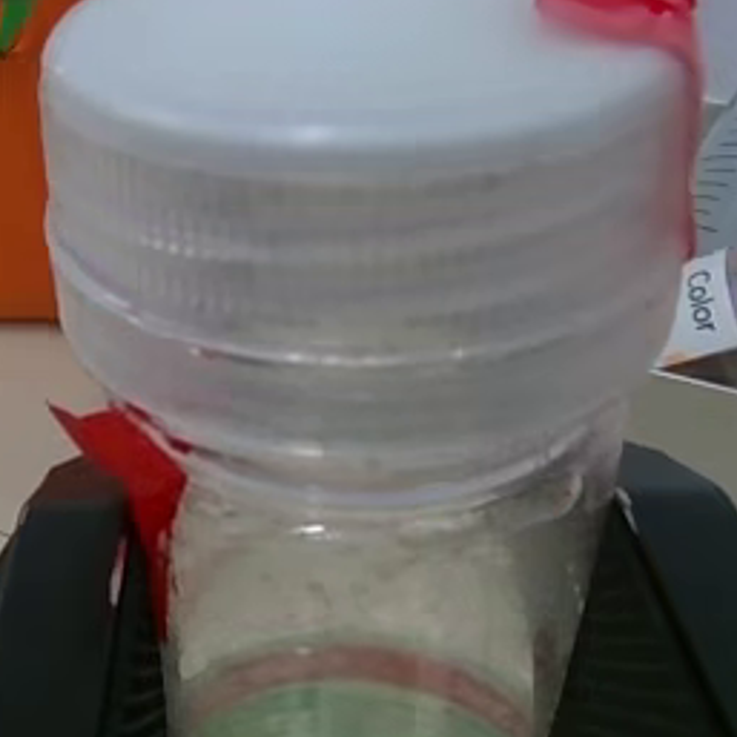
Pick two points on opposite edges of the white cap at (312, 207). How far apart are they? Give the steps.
Real size ≈ 3.6 cm
Edge pixels: (50, 207), (681, 207)
Size in the image = 681 - 50 = 631 px
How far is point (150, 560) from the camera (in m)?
0.07
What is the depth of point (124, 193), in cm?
6.0
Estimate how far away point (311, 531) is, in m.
0.07
